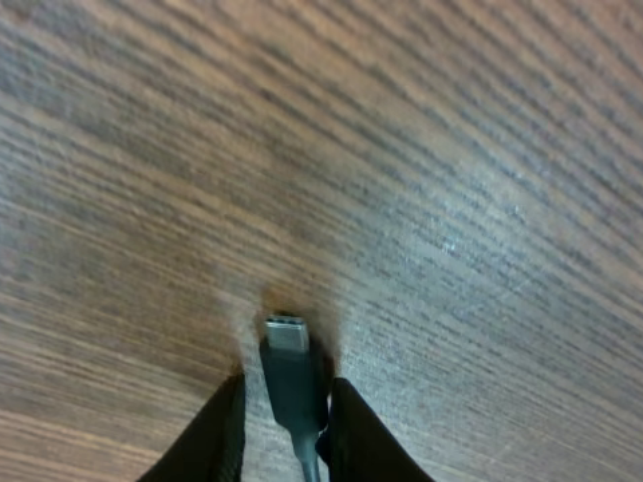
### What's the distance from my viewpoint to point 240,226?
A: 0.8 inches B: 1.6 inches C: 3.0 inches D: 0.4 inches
C

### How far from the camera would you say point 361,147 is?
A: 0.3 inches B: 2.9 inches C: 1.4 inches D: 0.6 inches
B

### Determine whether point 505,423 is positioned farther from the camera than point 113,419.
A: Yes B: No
A

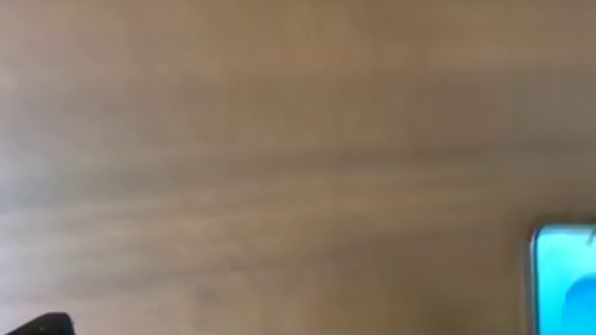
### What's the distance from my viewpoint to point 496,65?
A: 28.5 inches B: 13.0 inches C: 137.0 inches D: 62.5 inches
B

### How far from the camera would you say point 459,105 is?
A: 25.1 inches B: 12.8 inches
B

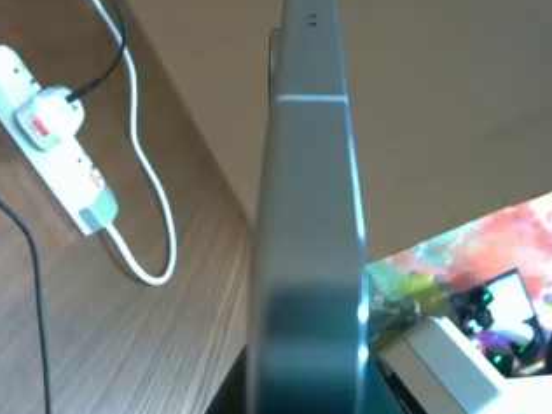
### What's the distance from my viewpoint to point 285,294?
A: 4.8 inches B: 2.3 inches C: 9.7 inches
B

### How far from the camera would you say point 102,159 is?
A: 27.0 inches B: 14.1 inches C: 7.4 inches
A

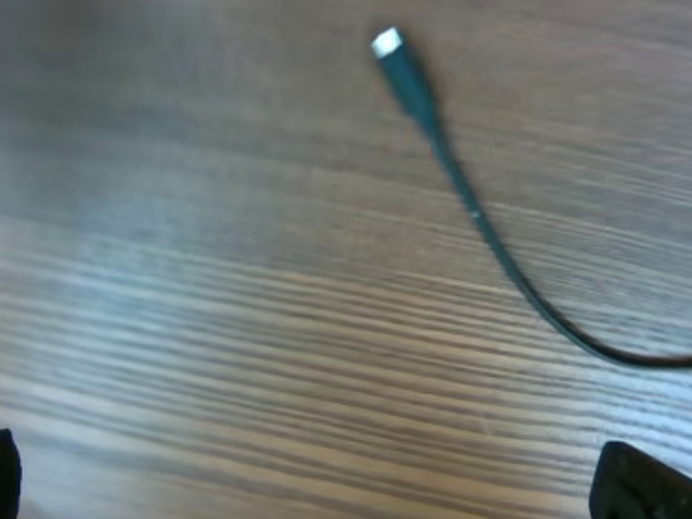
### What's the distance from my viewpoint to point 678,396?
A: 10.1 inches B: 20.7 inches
A

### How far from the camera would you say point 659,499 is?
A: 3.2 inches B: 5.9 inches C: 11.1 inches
A

